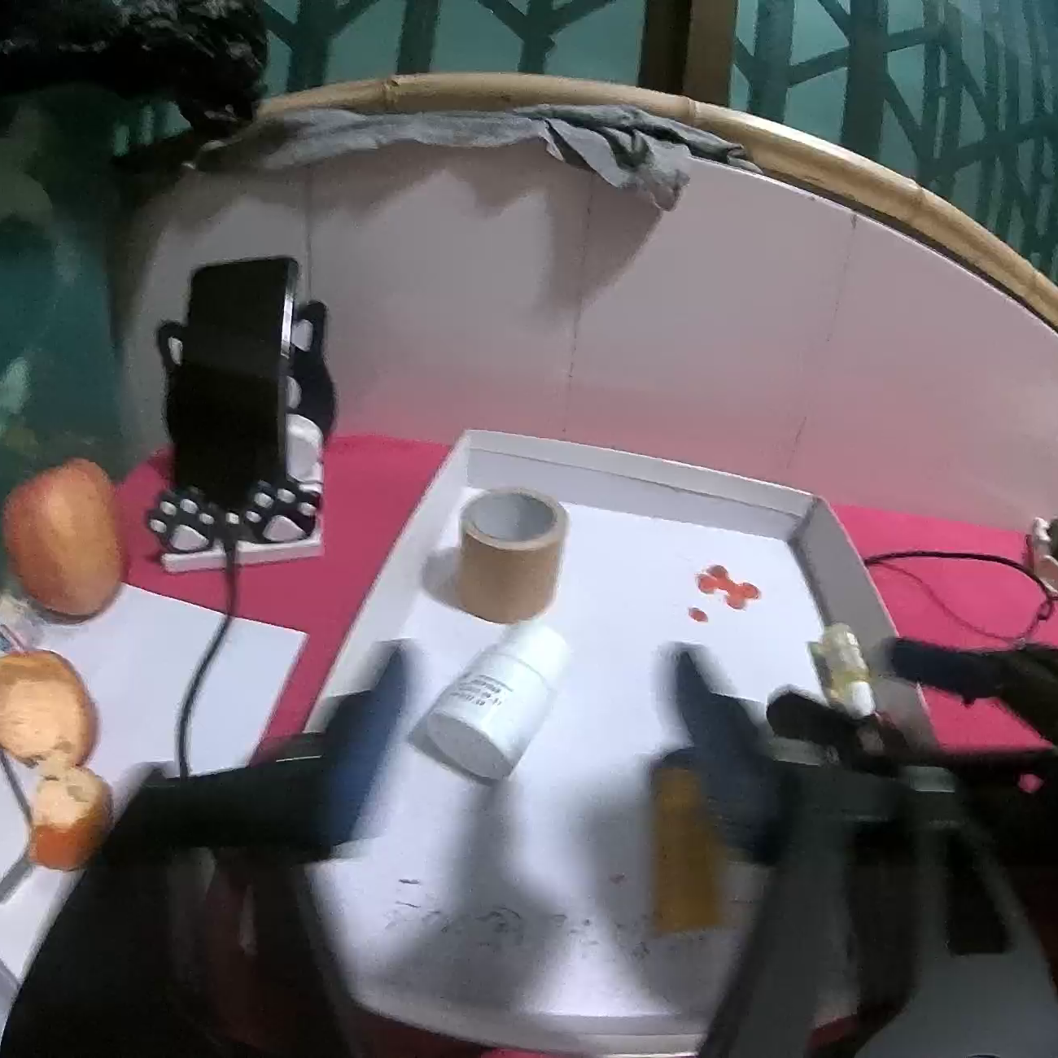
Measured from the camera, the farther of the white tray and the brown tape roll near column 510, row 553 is the brown tape roll.
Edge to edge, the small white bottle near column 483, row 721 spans 3 cm.
